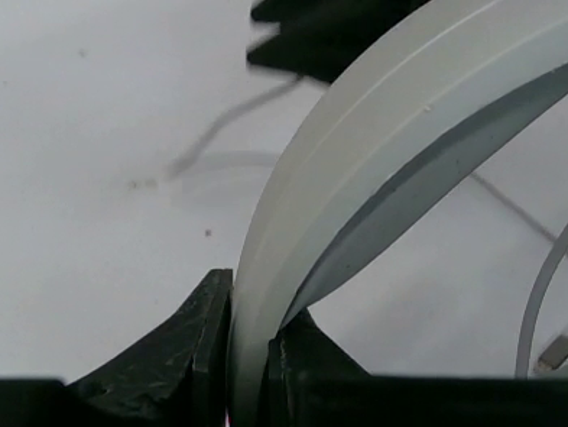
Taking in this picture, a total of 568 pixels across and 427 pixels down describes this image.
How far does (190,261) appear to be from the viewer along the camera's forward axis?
0.49 m

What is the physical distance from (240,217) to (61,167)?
16.8cm

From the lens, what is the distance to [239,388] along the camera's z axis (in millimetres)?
105

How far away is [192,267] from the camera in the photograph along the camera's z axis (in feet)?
1.60

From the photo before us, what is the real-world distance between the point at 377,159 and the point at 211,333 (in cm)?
4.0

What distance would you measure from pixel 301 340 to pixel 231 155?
18.18 inches

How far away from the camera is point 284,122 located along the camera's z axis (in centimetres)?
58.1

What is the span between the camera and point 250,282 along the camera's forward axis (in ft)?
0.34

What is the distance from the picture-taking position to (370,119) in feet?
0.30

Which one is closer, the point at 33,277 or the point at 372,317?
the point at 33,277

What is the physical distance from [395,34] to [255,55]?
0.684 feet

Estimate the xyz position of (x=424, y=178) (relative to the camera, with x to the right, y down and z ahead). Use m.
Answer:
(0.026, -0.006, 0.106)

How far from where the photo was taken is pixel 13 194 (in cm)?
48.8

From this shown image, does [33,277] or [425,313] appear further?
[425,313]

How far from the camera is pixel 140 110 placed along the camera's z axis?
21.83 inches

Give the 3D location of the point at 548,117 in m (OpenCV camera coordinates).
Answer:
(0.305, -0.110, 0.658)

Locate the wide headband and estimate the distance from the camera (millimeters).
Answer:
(434,75), 87 millimeters

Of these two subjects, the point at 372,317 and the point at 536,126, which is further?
the point at 536,126
